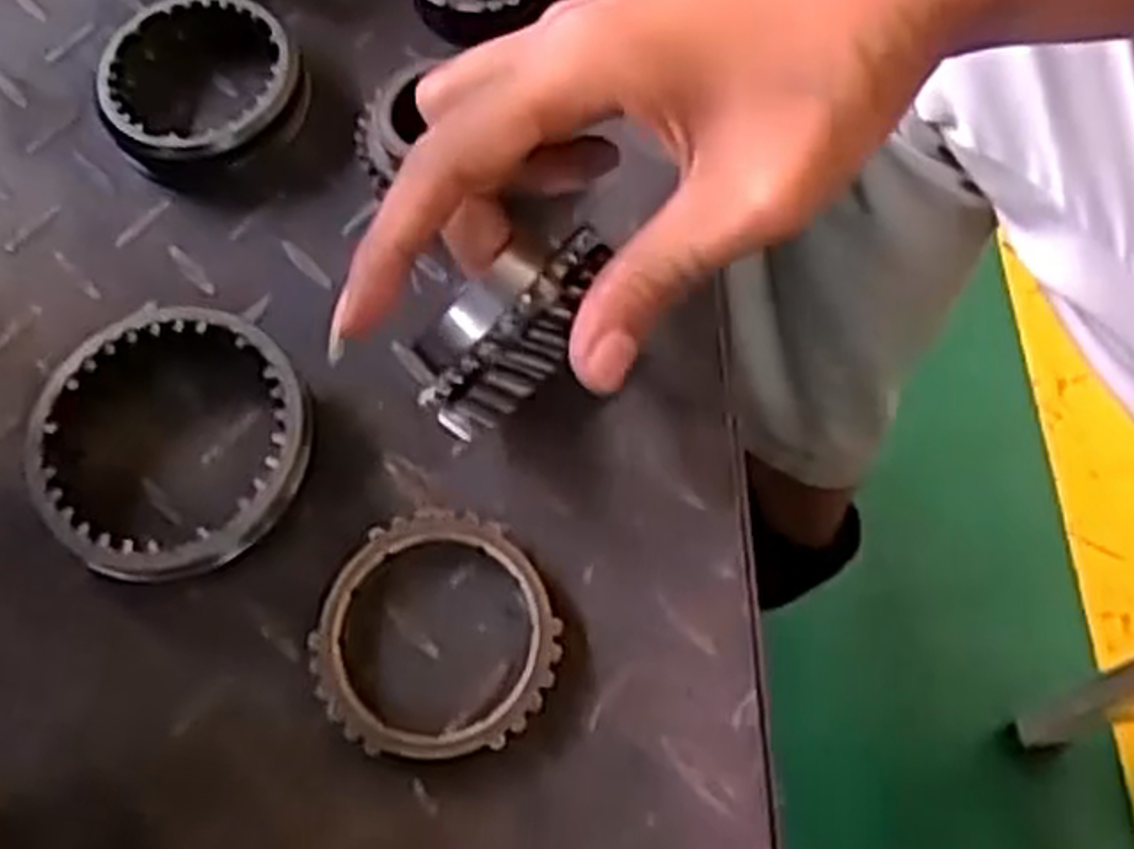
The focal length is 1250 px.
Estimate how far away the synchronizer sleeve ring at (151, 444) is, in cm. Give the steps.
Opposite edges: (25, 443), (313, 443)
Real size ≈ 8.5 cm
Size in pixels = 313 - 25 = 288 px
Distance from the camera = focal length * real size / size in pixels = 1250 * 8.5 / 288 = 36.9 cm
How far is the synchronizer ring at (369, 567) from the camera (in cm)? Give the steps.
Opposite edges: (307, 641), (563, 640)
Real size ≈ 7.1 cm
Size in pixels = sqrt((563 - 307)^2 + (641 - 640)^2) = 256 px
Distance from the camera = focal length * real size / size in pixels = 1250 * 7.1 / 256 = 34.7 cm
